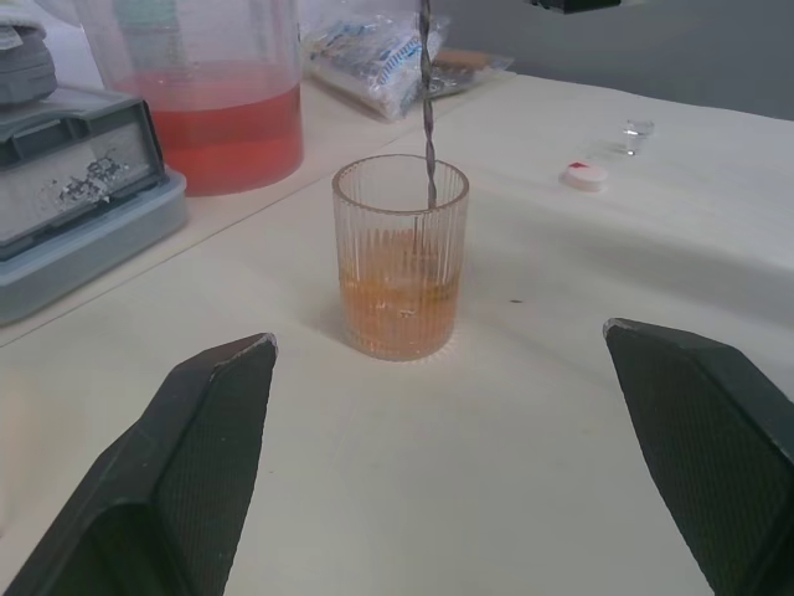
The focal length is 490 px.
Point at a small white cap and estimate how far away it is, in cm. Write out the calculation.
Position in the image: (583, 176)
Edge pixels: (566, 172), (604, 182)
Apparent span = sqrt((604 - 566)^2 + (182 - 172)^2) = 39 px
Actual span ≈ 3.5 cm
Depth = focal length * actual span / apparent span = 490 * 3.5 / 39 = 44.0 cm
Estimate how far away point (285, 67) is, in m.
0.418
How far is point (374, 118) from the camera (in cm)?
57.1
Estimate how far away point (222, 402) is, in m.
0.073
